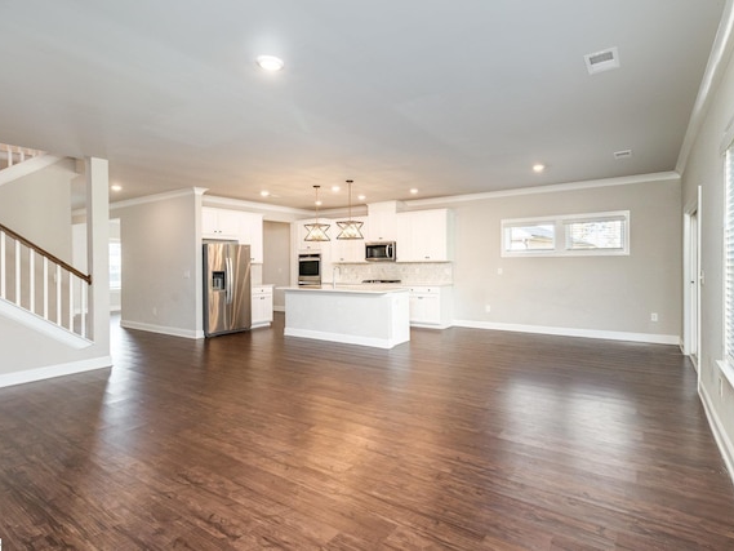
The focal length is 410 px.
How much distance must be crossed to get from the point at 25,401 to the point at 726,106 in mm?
5955

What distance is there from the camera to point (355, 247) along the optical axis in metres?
8.95

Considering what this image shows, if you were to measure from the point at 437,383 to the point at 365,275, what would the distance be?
17.1 feet

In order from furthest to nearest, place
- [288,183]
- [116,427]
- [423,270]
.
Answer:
[423,270] → [288,183] → [116,427]

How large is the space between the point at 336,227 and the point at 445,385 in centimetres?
569

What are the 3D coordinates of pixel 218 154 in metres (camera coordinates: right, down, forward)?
(-1.73, -1.42, 4.88)

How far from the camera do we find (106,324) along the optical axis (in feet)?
17.1

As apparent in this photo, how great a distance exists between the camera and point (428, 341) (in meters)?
6.46

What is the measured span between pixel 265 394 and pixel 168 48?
2868mm

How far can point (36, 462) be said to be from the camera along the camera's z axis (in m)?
2.62

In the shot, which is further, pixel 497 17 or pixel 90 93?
pixel 90 93

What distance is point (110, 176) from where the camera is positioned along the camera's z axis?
19.8 ft

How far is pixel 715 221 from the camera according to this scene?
2988mm

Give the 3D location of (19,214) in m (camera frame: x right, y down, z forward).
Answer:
(-4.25, -0.74, 5.18)

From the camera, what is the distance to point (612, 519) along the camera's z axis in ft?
6.36

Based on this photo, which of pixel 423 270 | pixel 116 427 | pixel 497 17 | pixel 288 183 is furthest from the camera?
pixel 423 270

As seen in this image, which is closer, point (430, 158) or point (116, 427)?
point (116, 427)

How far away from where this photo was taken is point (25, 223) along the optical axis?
5221 millimetres

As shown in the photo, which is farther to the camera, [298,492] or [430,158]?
[430,158]

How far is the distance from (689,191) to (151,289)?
28.0ft

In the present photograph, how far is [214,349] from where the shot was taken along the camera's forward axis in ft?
20.1

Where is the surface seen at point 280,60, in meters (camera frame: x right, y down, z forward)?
(-0.55, -1.38, 2.66)

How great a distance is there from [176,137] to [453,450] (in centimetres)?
390
